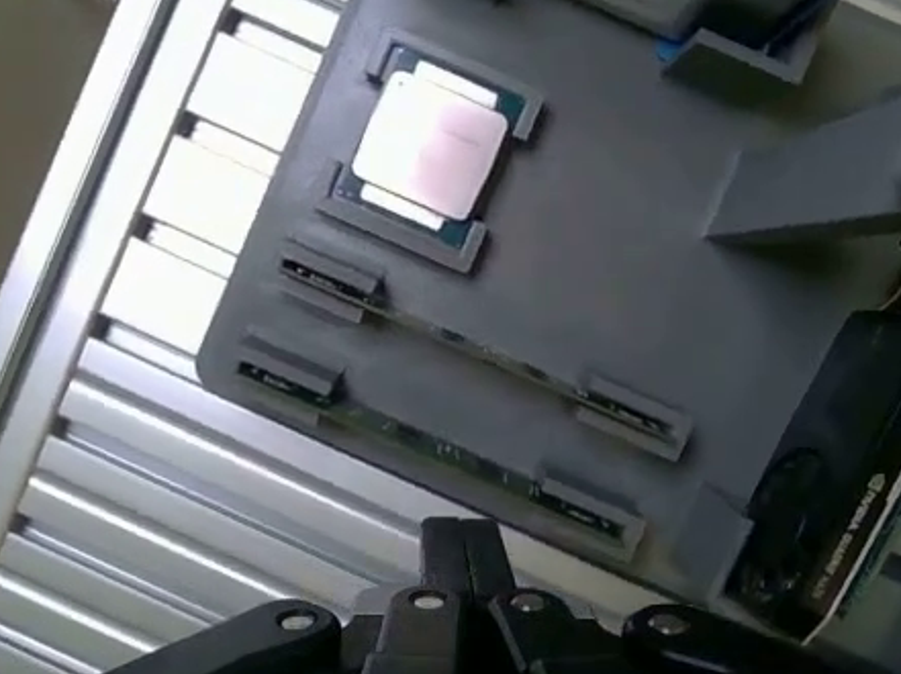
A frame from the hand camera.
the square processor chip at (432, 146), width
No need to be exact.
43mm or so.

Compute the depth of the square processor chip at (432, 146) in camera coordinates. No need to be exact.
It's 262mm away.

